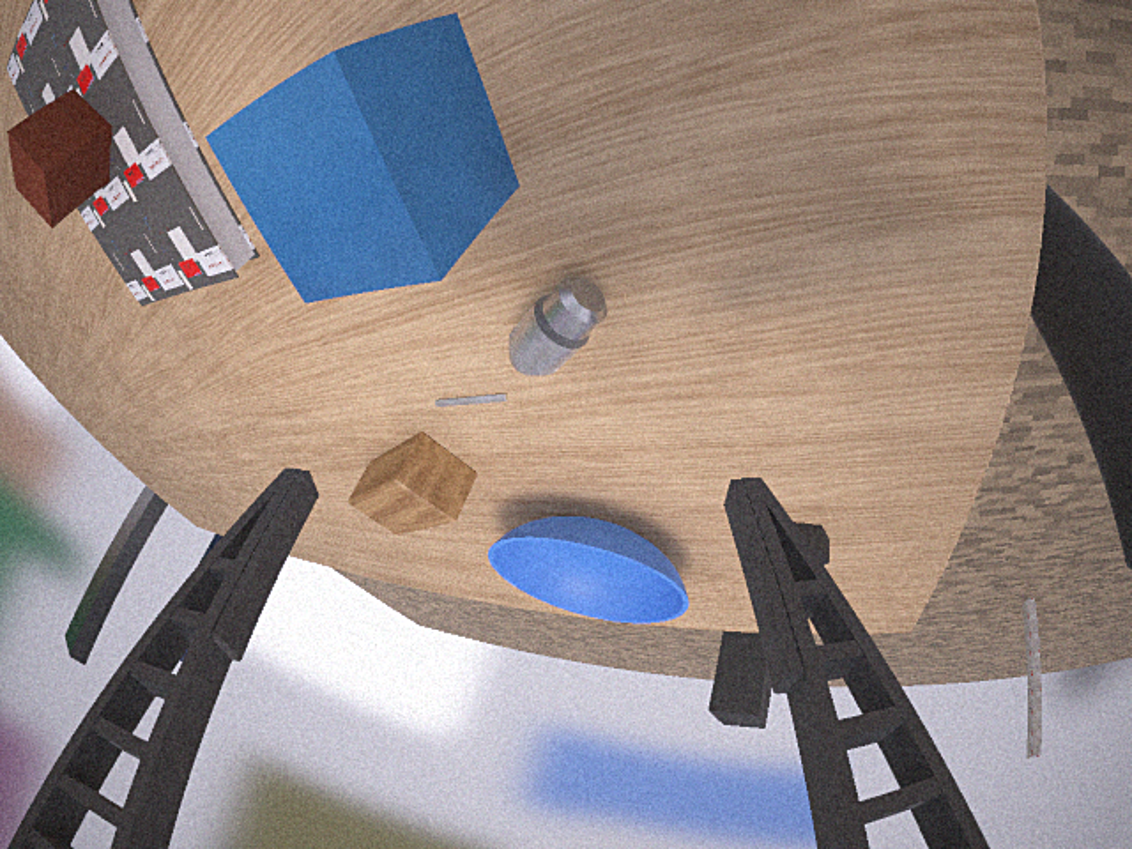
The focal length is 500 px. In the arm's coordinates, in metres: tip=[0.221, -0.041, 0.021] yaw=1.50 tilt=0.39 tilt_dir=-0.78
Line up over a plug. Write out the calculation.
Plug: at (556, 328)
Going straight down, the gripper lands at: (603, 265)
Offset right in the image ≈ -0.010 m
Offset up in the image ≈ -0.012 m
Image right, in the arm's axes = (cos(yaw), sin(yaw)) = (cos(1.50), sin(1.50)) = (0.071, 0.997)
Image up, in the arm's axes = (-sin(yaw), cos(yaw)) = (-0.997, 0.071)
Move = offset right · image right + offset up · image up = -0.010 · (0.071, 0.997) + (-0.012) · (-0.997, 0.071) = (0.011, -0.011) m
Target = tip + move = (0.221, -0.041) + (0.011, -0.011) = (0.232, -0.052) m
Length of the move = √(0.011² + (-0.011)²) = 0.016 m
Lined up before moving (within 0.02 m)? 0.016 < 0.02, so yes
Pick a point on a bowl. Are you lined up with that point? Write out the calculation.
Bowl: at (591, 570)
Going straight down, the gripper lands at: (603, 265)
Offset right in the image ≈ 0.006 m (measured in the arm's xy plane; from this camera angle, the point appears left of the landing spot)
Offset up in the image ≈ -0.219 m
Image right, in the arm's axes = (cos(yaw), sin(yaw)) = (cos(1.50), sin(1.50)) = (0.071, 0.997)
Image up, in the arm's axes = (-sin(yaw), cos(yaw)) = (-0.997, 0.071)
Move = offset right · image right + offset up · image up = 0.006 · (0.071, 0.997) + (-0.219) · (-0.997, 0.071) = (0.219, -0.010) m
Target = tip + move = (0.221, -0.041) + (0.219, -0.010) = (0.440, -0.051) m
Length of the move = √(0.219² + (-0.010)²) = 0.219 m
Lined up (within 0.02 m)? 0.219 ≥ 0.02, so no
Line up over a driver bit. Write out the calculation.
Driver bit: at (473, 400)
Going straight down, the gripper lands at: (603, 265)
Offset right in the image ≈ -0.052 m
Offset up in the image ≈ -0.075 m
Image right, in the arm's axes = (cos(yaw), sin(yaw)) = (cos(1.50), sin(1.50)) = (0.071, 0.997)
Image up, in the arm's axes = (-sin(yaw), cos(yaw)) = (-0.997, 0.071)
Move = offset right · image right + offset up · image up = -0.052 · (0.071, 0.997) + (-0.075) · (-0.997, 0.071) = (0.071, -0.057) m
Target = tip + move = (0.221, -0.041) + (0.071, -0.057) = (0.292, -0.098) m
Length of the move = √(0.071² + (-0.057)²) = 0.091 m
Lined up before moving (within 0.02 m)? 0.091 ≥ 0.02, so no
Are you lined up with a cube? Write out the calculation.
Cube: at (78, 167)
Going straight down, the gripper lands at: (603, 265)
Offset right in the image ≈ -0.203 m
Offset up in the image ≈ 0.060 m
Image right, in the arm's axes = (cos(yaw), sin(yaw)) = (cos(1.50), sin(1.50)) = (0.071, 0.997)
Image up, in the arm's axes = (-sin(yaw), cos(yaw)) = (-0.997, 0.071)
Move = offset right · image right + offset up · image up = -0.203 · (0.071, 0.997) + 0.060 · (-0.997, 0.071) = (-0.074, -0.198) m
Target = tip + move = (0.221, -0.041) + (-0.074, -0.198) = (0.147, -0.239) m
Length of the move = √((-0.074)² + (-0.198)²) = 0.211 m
Lined up (within 0.02 m)? 0.211 ≥ 0.02, so no
